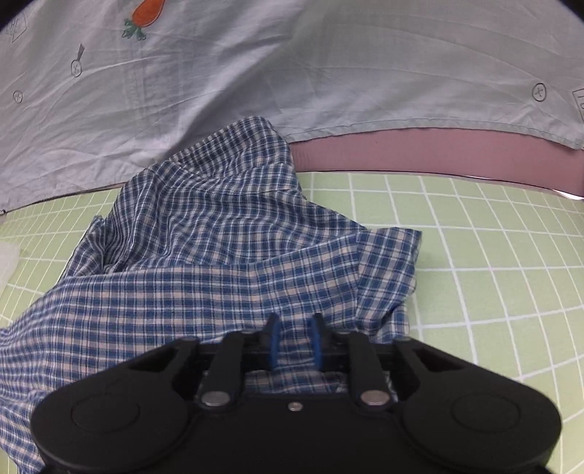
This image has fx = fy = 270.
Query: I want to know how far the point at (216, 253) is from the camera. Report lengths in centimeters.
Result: Looks like 18.7 centimeters.
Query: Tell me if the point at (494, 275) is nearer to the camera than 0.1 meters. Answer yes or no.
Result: no
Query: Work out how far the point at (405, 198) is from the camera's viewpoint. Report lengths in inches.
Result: That's 9.4 inches.
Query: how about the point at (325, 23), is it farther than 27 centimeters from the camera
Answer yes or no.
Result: no
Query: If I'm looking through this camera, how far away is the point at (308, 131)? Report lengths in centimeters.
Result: It's roughly 25.6 centimeters from the lens.
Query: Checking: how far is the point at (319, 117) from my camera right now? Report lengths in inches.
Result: Close to 9.8 inches.
